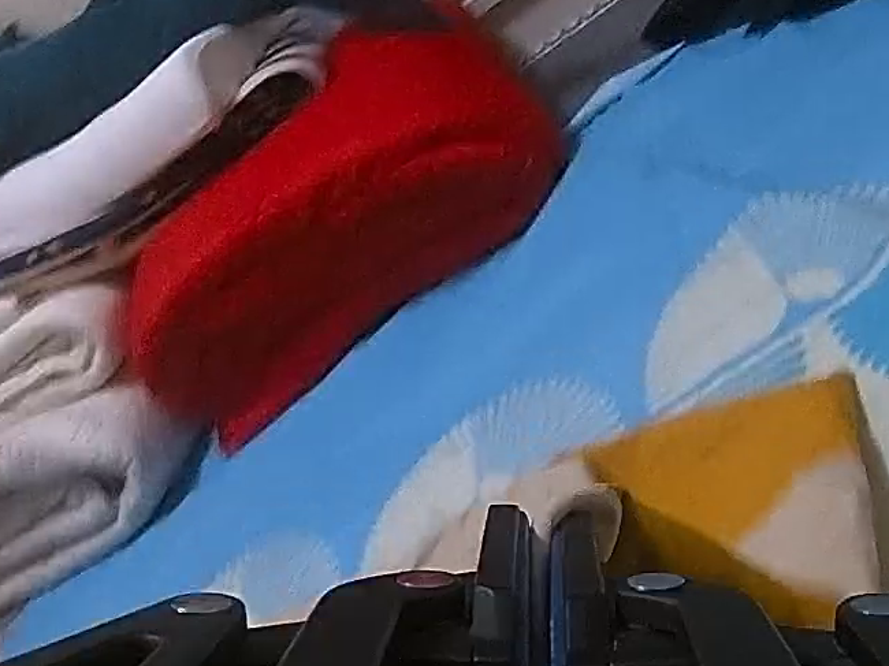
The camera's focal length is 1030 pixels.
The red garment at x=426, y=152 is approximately 24.8 centimetres in width.
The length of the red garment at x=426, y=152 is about 57.5 centimetres.
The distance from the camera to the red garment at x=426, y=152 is 109.0 centimetres.
